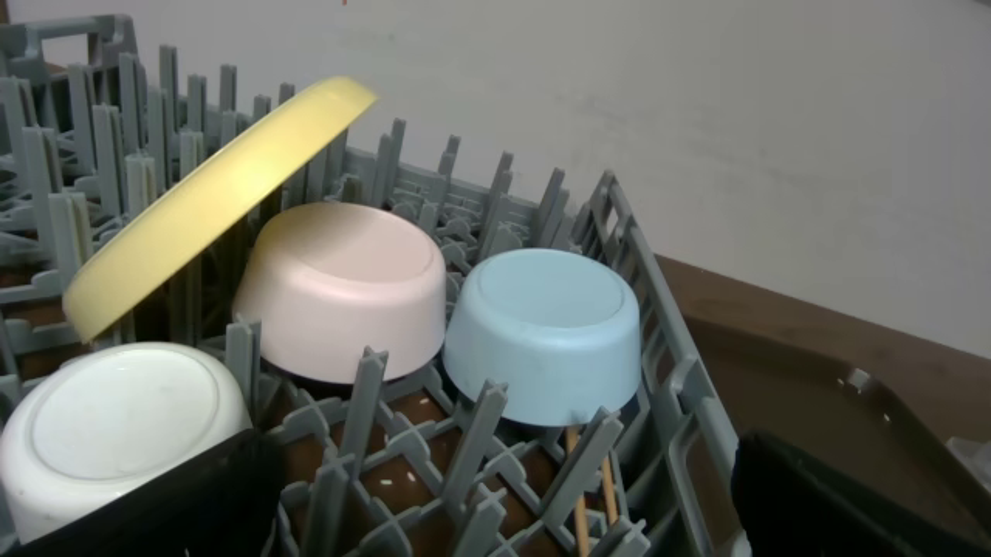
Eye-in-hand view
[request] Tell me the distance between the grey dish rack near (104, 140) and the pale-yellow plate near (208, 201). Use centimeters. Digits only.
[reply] 22.4
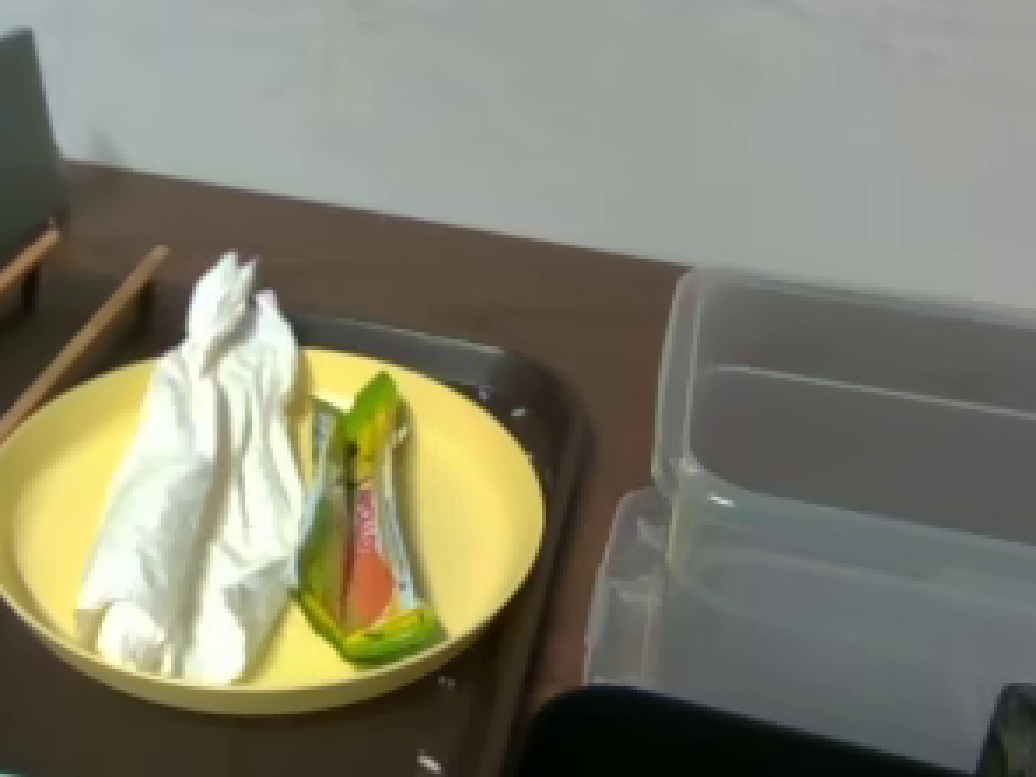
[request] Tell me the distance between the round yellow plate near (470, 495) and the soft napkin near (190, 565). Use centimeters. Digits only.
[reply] 10.2
